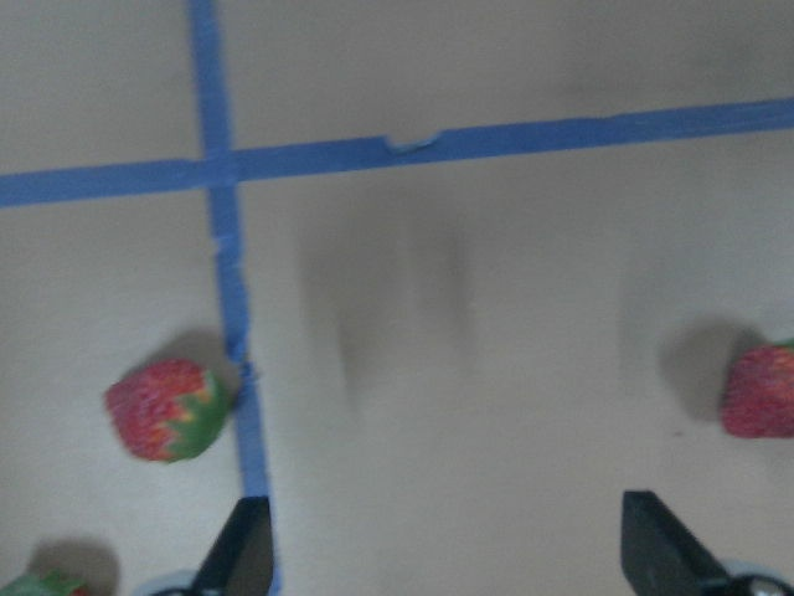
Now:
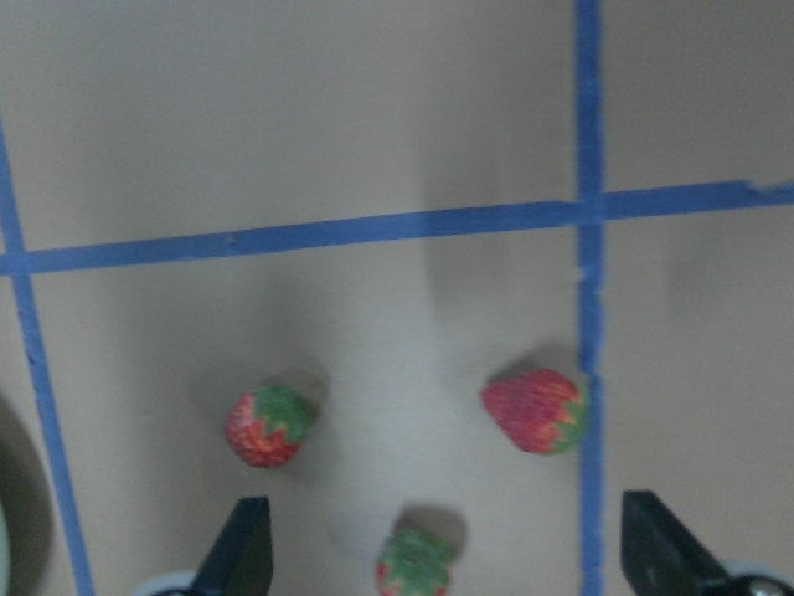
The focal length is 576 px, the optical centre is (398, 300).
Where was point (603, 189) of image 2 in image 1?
[232, 145]
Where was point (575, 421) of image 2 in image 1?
[195, 417]
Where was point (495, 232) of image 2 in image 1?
[112, 197]
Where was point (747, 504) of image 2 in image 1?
[424, 497]
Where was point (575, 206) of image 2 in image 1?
[201, 166]
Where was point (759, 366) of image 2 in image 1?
[420, 342]
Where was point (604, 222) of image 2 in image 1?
[237, 184]
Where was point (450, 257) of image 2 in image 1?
[61, 228]
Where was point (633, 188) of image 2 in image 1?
[265, 144]
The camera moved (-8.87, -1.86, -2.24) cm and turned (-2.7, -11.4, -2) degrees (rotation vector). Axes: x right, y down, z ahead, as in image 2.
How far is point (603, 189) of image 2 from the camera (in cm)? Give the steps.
Same point in image 1: (232, 145)
Lens distortion: small
Without the rotation = (232, 145) rotated by (2.7, 11.4, 2) degrees = (355, 118)
Disparity in x = 355 - 603 = -248 px
Pixels from centre = 355 - 398 = -43 px
Depth = (focal length * move right - pixels from centre * move ahead) / disparity = (576 * (-8.87) - (-43) * (-2.24)) / (-248) = (-5109.12 - 96.32) / (-248) = -5205.44 / (-248) = 21.0 cm
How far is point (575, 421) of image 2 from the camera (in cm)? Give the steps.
Same point in image 1: (195, 417)
Lens distortion: small
Without the rotation = (195, 417) rotated by (2.7, 11.4, 2) degrees = (315, 379)
Disparity in x = 315 - 575 = -260 px
Pixels from centre = 315 - 398 = -83 px
Depth = (focal length * move right - pixels from centre * move ahead) / disparity = (576 * (-8.87) - (-83) * (-2.24)) / (-260) = (-5109.12 - 185.92) / (-260) = -5295.04 / (-260) = 20.4 cm
